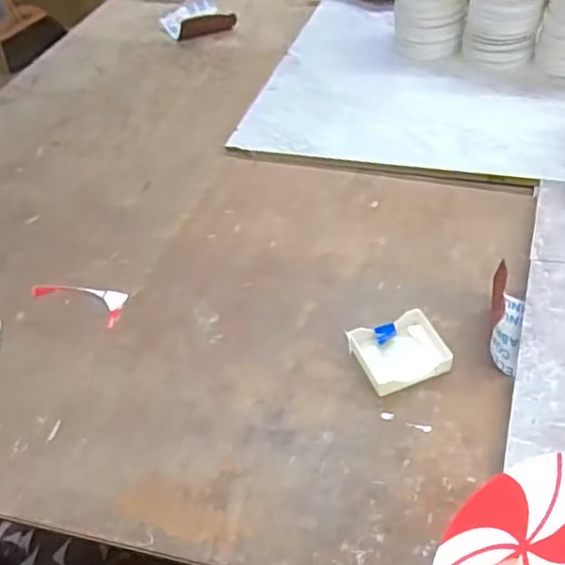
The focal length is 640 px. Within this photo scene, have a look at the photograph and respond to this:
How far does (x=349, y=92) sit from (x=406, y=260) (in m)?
0.33

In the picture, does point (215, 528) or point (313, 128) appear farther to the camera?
point (313, 128)

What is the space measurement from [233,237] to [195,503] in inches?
12.90

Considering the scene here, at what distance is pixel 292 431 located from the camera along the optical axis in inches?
21.05

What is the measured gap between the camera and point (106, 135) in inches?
36.53

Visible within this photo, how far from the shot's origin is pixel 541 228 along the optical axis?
0.66 meters

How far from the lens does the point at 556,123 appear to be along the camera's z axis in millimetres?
788

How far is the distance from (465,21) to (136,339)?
0.64 m

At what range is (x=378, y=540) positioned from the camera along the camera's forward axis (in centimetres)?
45.3

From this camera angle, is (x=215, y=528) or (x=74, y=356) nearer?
(x=215, y=528)

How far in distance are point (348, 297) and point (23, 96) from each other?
636 millimetres

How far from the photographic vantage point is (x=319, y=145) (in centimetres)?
83.1

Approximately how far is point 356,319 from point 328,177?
0.783 feet

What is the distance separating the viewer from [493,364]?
55.1cm

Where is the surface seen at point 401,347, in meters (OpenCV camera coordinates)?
(0.112, 0.061, 0.584)

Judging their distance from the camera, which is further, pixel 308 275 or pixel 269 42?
pixel 269 42

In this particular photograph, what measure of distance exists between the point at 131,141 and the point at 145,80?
0.16 m

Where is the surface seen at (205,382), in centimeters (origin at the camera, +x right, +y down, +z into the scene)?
(-6.9, 9.3, 58.6)

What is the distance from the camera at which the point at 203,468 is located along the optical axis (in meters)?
0.52

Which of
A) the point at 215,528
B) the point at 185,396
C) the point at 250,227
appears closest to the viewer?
the point at 215,528

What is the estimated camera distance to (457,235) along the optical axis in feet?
2.27

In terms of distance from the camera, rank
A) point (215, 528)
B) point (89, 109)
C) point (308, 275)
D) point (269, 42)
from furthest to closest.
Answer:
point (269, 42) > point (89, 109) > point (308, 275) > point (215, 528)

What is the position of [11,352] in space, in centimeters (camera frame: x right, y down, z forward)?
(-26.1, 7.2, 65.9)
